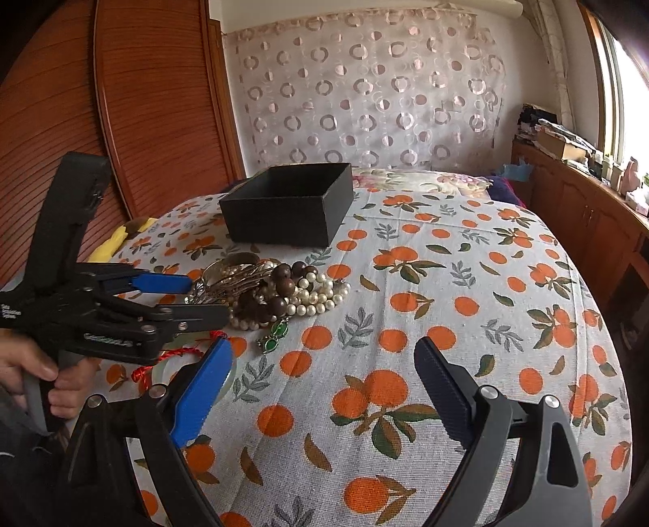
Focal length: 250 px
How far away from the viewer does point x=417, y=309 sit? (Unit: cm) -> 17.9 centimetres
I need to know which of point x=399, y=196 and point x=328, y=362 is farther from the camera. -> Point x=399, y=196
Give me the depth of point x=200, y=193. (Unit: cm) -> 112.2 centimetres
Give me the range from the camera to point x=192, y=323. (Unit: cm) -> 13.5 centimetres
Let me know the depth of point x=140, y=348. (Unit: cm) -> 9.6 centimetres
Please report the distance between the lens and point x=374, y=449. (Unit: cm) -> 10.5 centimetres
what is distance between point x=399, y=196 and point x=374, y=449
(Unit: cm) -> 32.5 centimetres
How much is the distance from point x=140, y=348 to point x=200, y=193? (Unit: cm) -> 124.1 centimetres
